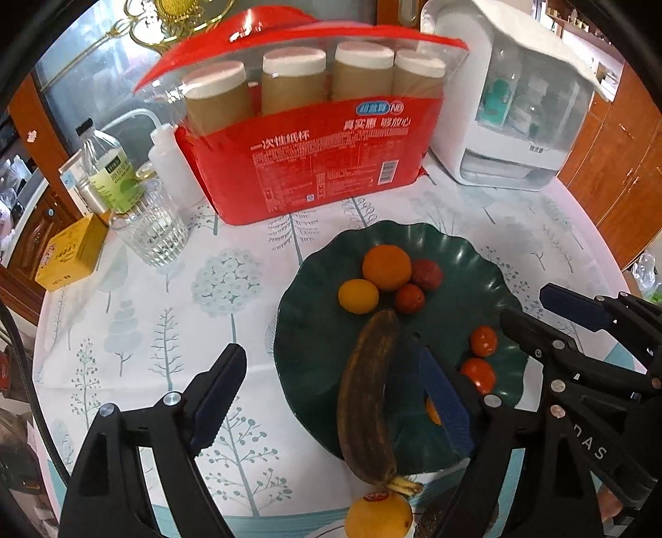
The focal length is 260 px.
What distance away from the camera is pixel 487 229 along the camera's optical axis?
291 mm

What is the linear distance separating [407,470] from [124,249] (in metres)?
0.45

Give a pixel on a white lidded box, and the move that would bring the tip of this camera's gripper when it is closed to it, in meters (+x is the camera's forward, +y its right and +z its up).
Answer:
(517, 116), offset (0.095, 0.265, 0.265)

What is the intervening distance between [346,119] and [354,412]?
24.5 cm

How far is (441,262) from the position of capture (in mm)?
253

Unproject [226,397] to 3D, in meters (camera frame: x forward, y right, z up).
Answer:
(0.087, -0.041, -0.046)

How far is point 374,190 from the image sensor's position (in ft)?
1.04

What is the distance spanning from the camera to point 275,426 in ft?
0.63

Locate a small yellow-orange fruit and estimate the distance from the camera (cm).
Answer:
(358, 296), 21.8 cm

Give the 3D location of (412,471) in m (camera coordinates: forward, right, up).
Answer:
(0.149, 0.065, -0.149)

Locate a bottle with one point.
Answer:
(106,170)

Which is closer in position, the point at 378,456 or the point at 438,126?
the point at 378,456

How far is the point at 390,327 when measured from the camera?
0.20 m

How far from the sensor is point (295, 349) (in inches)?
8.14

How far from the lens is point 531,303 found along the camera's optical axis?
0.24 metres

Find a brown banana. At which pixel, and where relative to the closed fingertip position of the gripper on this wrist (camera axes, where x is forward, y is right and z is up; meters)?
(366, 393), offset (0.037, 0.027, -0.046)

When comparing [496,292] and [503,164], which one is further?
[503,164]

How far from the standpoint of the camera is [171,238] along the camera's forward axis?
273 mm

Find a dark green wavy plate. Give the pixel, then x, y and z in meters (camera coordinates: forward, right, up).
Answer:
(476, 265), at (0.241, 0.158, 0.016)

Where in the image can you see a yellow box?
(68,257)

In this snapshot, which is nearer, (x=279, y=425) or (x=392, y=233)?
(x=279, y=425)

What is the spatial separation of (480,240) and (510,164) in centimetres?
15.6

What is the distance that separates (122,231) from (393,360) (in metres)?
0.32
